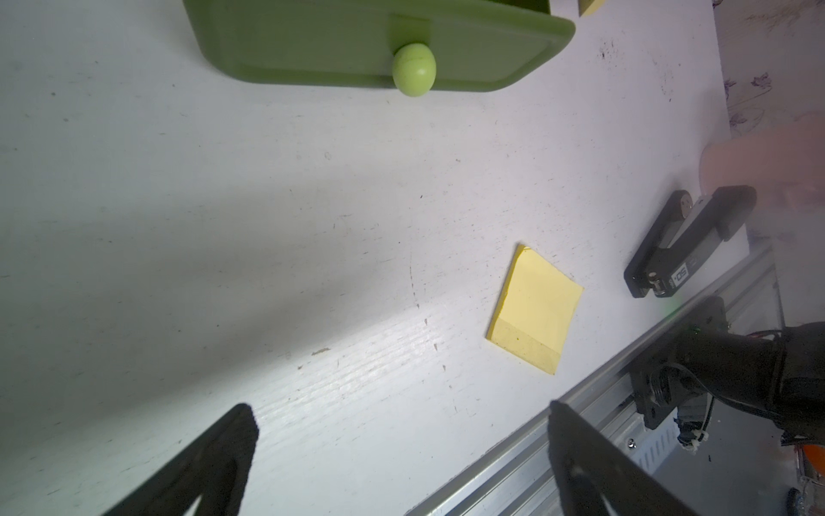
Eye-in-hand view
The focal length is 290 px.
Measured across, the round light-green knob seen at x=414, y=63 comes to 0.023 meters.
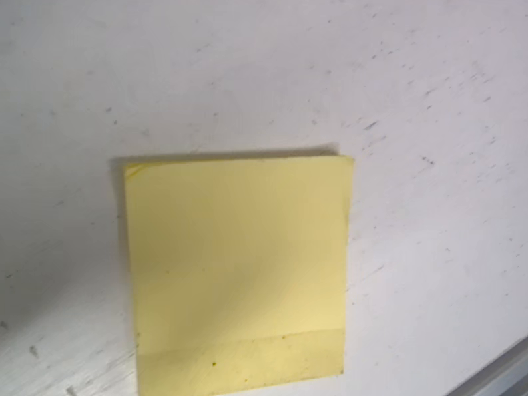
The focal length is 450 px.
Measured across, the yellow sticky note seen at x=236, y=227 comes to 0.075 meters.
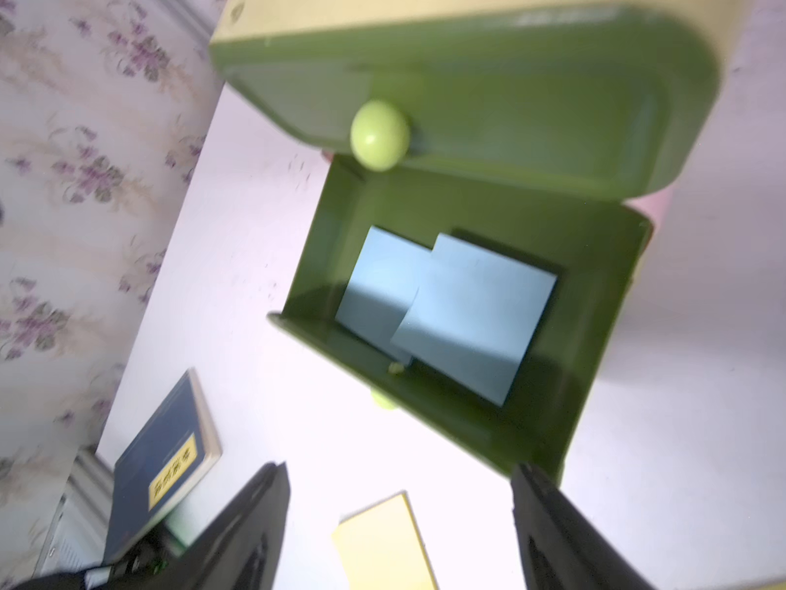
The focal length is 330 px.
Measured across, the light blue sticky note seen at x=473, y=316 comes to 0.076 meters.
